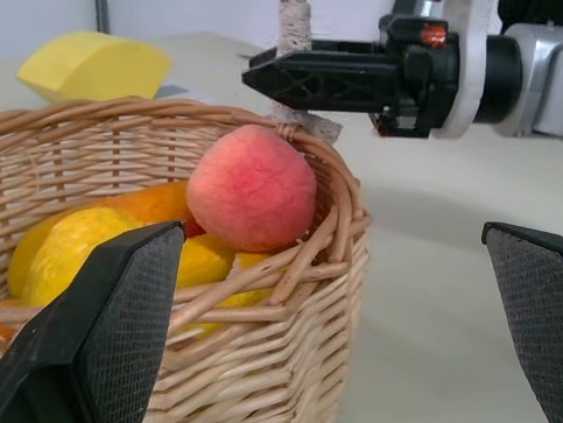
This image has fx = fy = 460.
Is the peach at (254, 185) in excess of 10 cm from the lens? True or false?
True.
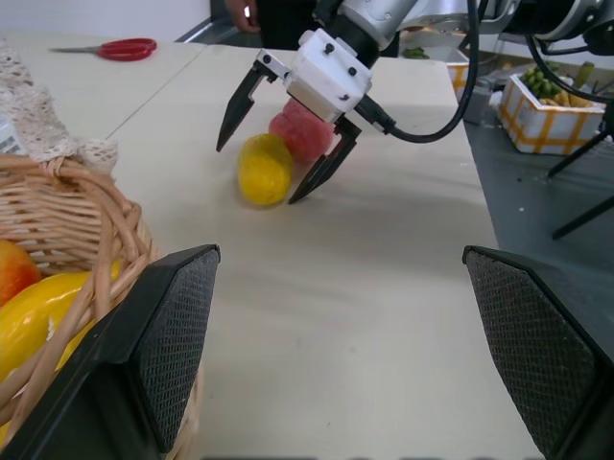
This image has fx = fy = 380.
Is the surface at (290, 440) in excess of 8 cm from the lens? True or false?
True.
